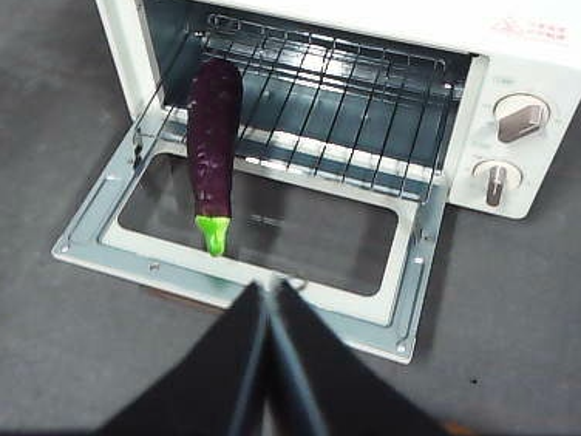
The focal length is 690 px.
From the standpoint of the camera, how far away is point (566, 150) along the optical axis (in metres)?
0.657

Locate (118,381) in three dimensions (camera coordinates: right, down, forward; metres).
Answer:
(-0.132, 0.124, 0.542)

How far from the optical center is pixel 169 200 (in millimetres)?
631

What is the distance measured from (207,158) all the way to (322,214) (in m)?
0.134

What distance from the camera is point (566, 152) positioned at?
65.7 centimetres

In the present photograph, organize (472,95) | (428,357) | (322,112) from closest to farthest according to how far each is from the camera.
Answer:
(472,95) → (428,357) → (322,112)

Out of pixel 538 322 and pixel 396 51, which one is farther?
pixel 396 51

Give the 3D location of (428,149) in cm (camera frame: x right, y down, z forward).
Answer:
(12.2, -6.1, 61.3)

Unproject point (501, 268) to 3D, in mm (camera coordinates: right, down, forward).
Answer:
(176, 41, 592)

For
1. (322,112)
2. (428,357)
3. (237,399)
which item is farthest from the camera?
(322,112)

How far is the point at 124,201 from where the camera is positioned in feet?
2.001

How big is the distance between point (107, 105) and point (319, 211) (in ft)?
0.801

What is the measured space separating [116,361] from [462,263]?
0.293 metres

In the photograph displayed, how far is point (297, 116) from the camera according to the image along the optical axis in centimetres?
64.1

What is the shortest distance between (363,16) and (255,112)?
192 millimetres

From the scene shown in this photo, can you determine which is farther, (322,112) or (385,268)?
(322,112)

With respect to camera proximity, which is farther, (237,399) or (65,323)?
(65,323)

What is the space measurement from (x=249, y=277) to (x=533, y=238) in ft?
0.808

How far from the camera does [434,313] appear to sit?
57.2 cm

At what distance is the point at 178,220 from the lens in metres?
0.620

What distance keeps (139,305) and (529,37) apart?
14.17 inches

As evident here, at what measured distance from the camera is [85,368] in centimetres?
54.7

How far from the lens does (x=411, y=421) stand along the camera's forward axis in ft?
0.280
